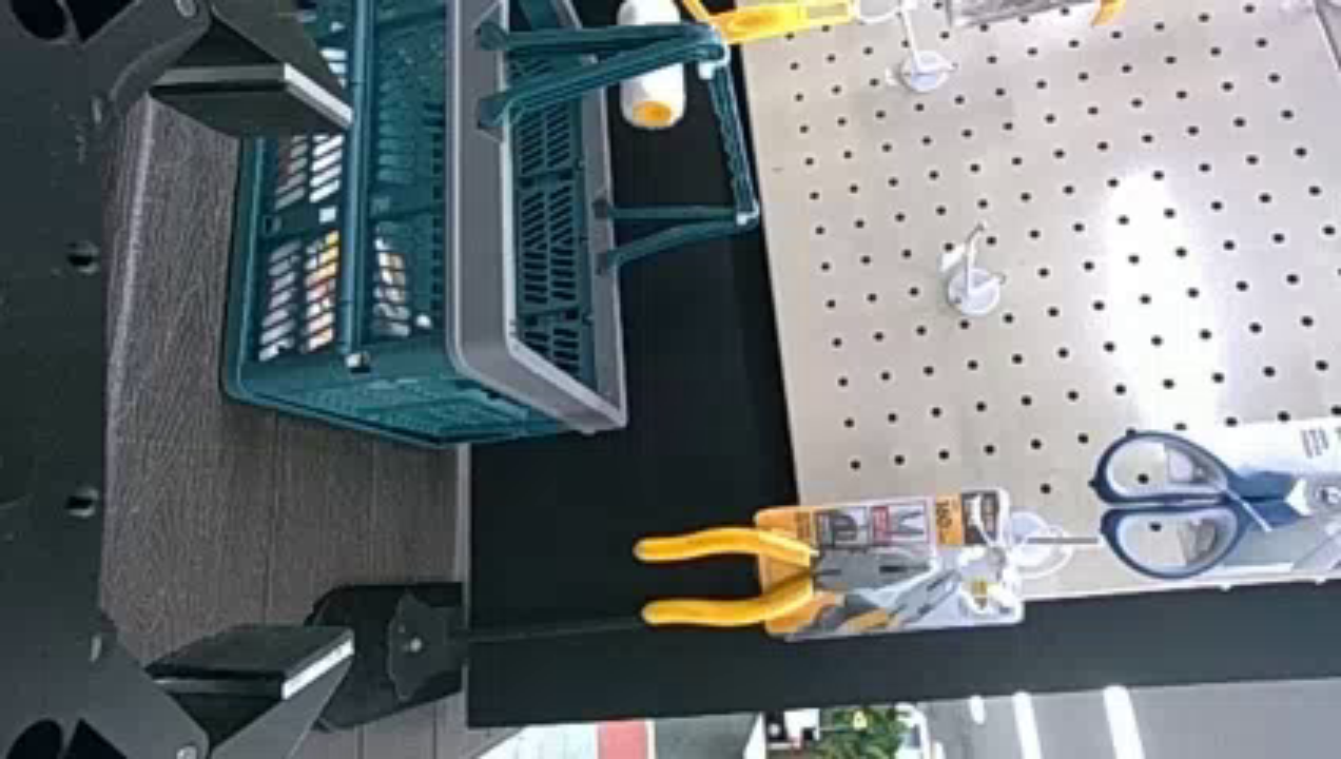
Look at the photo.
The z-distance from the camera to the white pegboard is 18.5 in.
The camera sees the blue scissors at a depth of 13.3 in.
